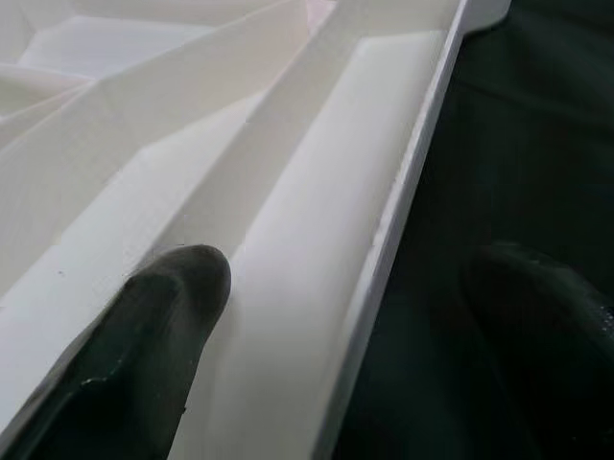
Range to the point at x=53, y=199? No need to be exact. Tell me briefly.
The point at x=53, y=199 appears at a camera distance of 14 centimetres.

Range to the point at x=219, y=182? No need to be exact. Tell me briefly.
The point at x=219, y=182 appears at a camera distance of 13 centimetres.

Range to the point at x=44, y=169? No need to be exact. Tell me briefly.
The point at x=44, y=169 appears at a camera distance of 14 centimetres.

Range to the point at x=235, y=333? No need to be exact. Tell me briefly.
The point at x=235, y=333 appears at a camera distance of 11 centimetres.

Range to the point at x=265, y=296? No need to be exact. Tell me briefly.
The point at x=265, y=296 appears at a camera distance of 12 centimetres.

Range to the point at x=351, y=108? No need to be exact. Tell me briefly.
The point at x=351, y=108 appears at a camera distance of 18 centimetres.

